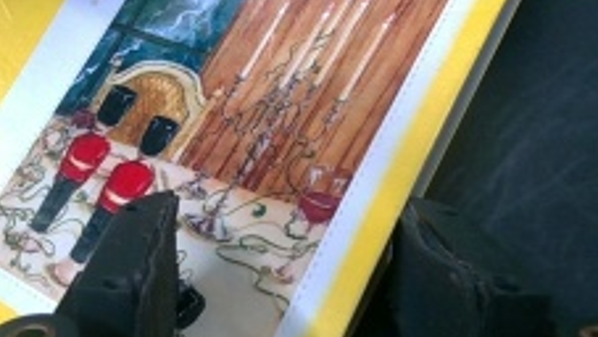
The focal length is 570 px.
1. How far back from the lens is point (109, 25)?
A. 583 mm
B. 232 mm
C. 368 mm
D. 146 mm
D. 146 mm
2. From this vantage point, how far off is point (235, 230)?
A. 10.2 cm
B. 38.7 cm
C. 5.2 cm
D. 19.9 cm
A. 10.2 cm
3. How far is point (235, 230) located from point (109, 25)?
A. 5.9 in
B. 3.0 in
B. 3.0 in
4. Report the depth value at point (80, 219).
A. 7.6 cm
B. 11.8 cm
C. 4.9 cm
B. 11.8 cm
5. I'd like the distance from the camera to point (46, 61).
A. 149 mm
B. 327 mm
A. 149 mm
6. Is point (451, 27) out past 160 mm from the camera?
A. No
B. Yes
A. No
